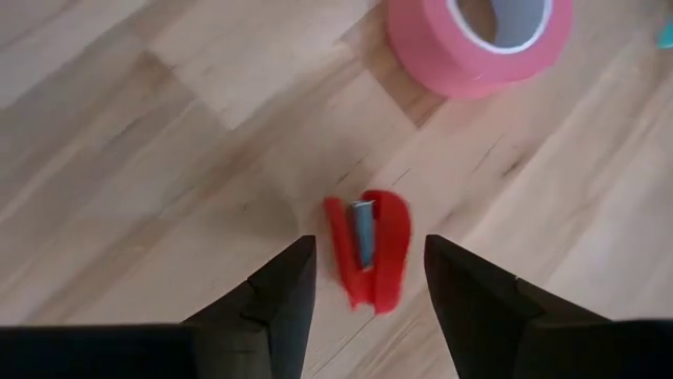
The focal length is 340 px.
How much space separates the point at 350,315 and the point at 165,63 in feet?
0.340

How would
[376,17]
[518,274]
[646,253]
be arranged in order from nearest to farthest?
1. [376,17]
2. [518,274]
3. [646,253]

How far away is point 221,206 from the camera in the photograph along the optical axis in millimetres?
109

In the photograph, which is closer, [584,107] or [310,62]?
[310,62]

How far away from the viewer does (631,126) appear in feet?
0.538

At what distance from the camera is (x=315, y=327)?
0.118 metres

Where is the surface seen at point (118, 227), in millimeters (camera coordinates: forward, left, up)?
(100, 67, -11)

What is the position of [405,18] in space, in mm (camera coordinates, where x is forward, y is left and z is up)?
(109, -21, 56)

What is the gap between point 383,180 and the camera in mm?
125

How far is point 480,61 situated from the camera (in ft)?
0.354

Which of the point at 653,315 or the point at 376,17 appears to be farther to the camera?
the point at 653,315

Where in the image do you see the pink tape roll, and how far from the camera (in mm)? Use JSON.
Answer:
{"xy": [475, 40], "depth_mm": 107}

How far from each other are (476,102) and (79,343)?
0.463ft

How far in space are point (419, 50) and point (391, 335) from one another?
0.102m

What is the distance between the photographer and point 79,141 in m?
0.097

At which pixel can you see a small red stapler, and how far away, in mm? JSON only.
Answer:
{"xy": [367, 247], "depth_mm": 107}

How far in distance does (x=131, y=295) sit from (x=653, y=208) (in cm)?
23.3

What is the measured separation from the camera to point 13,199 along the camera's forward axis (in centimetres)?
9.2

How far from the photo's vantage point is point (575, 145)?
15.3 centimetres
